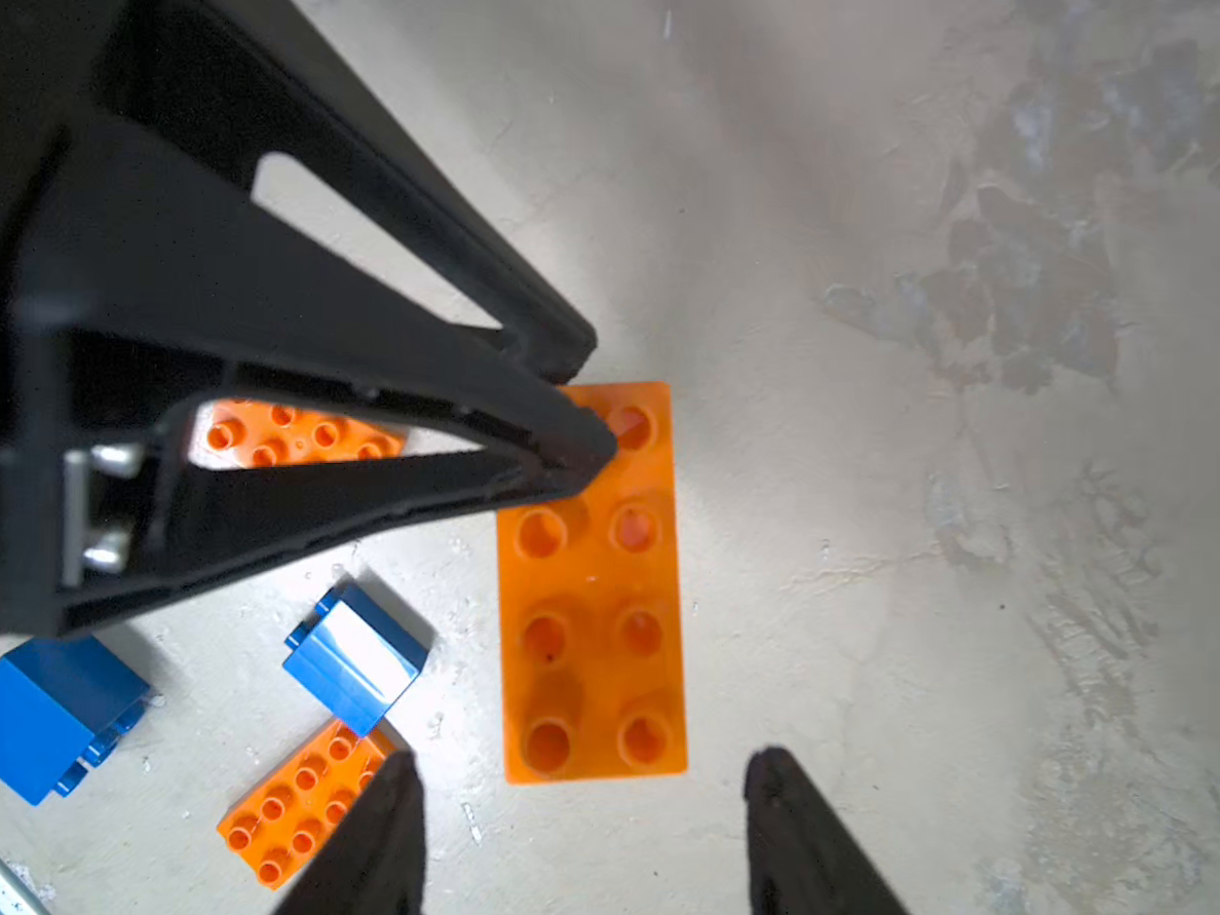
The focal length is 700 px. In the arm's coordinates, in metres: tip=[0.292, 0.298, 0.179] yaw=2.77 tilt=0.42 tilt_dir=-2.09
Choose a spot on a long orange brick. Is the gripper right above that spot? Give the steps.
Long orange brick: pixel (594, 585)
Spot straight below the gripper: (579, 685)
Offset right in the picture ≈ 0.002 m
Offset up in the picture ≈ 0.017 m
Picture right, in the arm's axes = (cos(yaw), sin(yaw)) = (cos(2.77), sin(2.77)) = (-0.932, 0.363)
Picture up, in the arm's axes = (-sin(yaw), cos(yaw)) = (-0.363, -0.932)
Move = offset right × picture right + offset up × picture up = 0.002 × (-0.932, 0.363) + 0.017 × (-0.363, -0.932) = (-0.008, -0.015) m
New position = tip + move = (0.292, 0.298) + (-0.008, -0.015) = (0.284, 0.283) m
Length of the move = √((-0.008)² + (-0.015)²) = 0.017 m
Lined up (within 0.02 m)? 0.017 < 0.02, so yes
